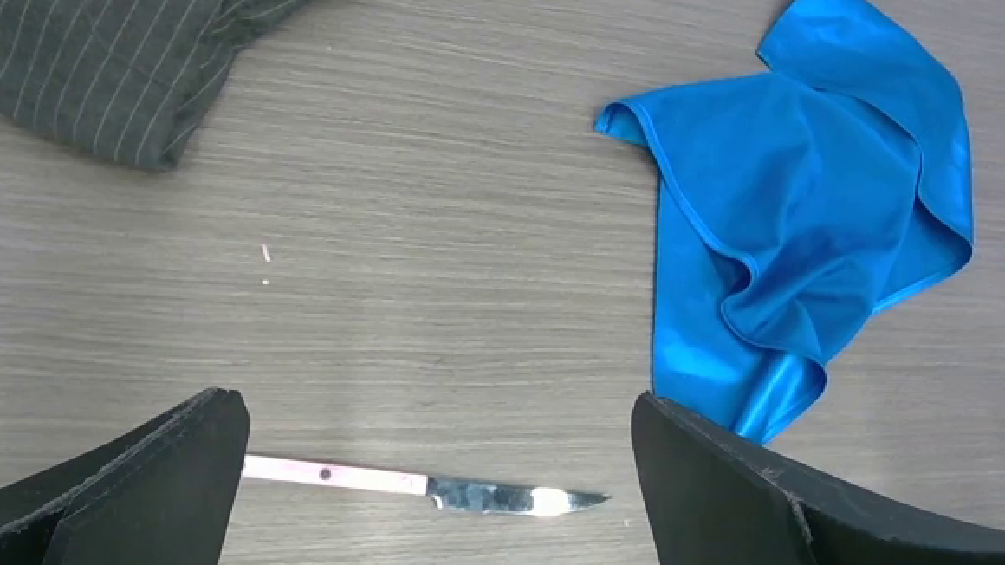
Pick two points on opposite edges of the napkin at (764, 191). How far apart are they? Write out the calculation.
Physical size ≈ 21.8 cm
Endpoints: (669, 87), (876, 314)
Size in the image = sqrt((876 - 669)^2 + (314 - 87)^2) = 307 px
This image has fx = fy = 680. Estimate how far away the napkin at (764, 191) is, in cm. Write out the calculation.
Distance from the camera = focal length * physical size / size in the image = 680 * 21.8 / 307 = 48.3 cm
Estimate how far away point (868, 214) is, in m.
0.510
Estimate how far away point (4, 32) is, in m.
0.348
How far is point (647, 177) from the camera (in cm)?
49.0
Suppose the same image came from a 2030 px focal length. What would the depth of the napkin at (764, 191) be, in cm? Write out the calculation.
Distance from the camera = focal length * physical size / size in the image = 2030 * 21.8 / 307 = 144.1 cm
